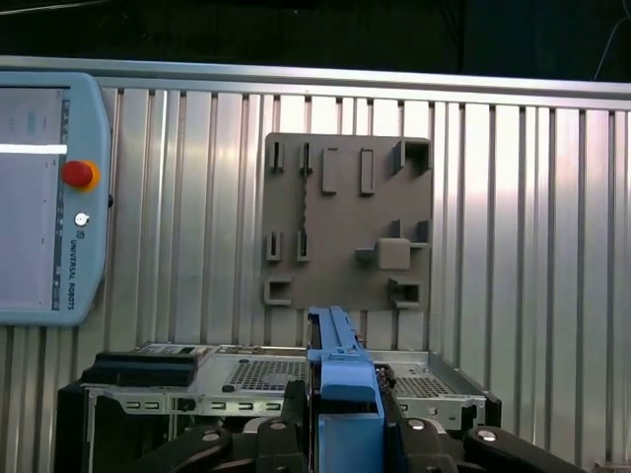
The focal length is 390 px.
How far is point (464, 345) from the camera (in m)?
0.490
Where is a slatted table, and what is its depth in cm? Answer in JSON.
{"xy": [531, 246], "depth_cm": 49.6}
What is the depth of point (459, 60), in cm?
126.6
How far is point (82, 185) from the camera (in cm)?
43.0
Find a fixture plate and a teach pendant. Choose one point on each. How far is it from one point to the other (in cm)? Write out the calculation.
Fixture plate: pixel (346, 222), depth ≈ 48.3 cm
Teach pendant: pixel (38, 196), depth ≈ 44.7 cm
Difference across the image ≈ 36.0 cm
Depth difference = 48.3 - 44.7 = 3.6 cm
Straight-line distance = √(difference across the image² + depth difference²) = √(36.0² + 3.6²) = 36.2 cm
